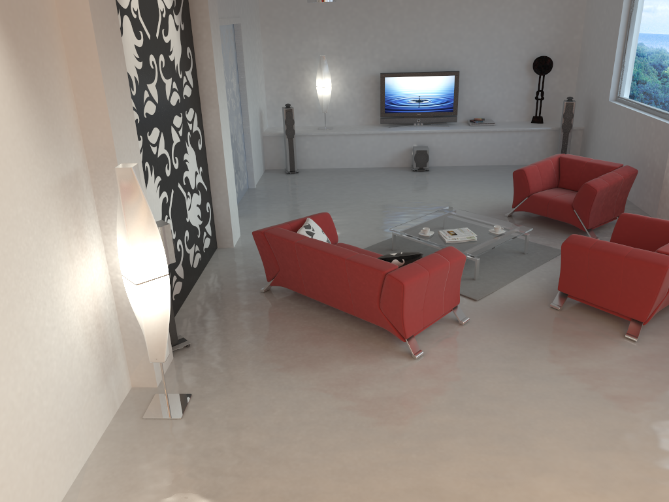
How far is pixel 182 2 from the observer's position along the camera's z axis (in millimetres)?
5754

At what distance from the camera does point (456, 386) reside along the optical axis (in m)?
4.30

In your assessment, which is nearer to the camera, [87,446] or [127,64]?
[87,446]

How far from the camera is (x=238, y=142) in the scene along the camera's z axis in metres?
8.60

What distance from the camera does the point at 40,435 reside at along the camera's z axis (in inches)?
126

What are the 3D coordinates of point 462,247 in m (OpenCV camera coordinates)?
(1.33, -0.04, 6.01)

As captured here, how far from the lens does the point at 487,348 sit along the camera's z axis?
477cm

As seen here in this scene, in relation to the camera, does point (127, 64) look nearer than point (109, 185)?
No

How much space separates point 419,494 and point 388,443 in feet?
1.49

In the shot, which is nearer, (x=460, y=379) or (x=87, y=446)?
(x=87, y=446)

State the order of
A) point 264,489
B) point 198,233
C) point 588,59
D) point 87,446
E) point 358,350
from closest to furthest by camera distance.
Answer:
point 264,489, point 87,446, point 358,350, point 198,233, point 588,59

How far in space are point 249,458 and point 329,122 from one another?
25.9ft

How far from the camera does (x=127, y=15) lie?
4.41 metres

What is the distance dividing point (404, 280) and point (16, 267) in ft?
8.52

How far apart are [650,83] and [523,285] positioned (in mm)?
4012

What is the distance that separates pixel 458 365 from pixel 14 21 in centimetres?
370

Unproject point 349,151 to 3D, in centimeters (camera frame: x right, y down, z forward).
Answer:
(27, -175, 1022)

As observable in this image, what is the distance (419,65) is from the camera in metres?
10.2

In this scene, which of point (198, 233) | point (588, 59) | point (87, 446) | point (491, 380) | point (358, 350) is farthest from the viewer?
point (588, 59)

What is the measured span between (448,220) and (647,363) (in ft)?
9.22

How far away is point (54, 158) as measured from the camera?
3360mm

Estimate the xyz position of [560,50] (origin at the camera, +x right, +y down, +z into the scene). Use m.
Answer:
(3.89, -3.46, 9.96)

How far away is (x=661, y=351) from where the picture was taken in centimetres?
465
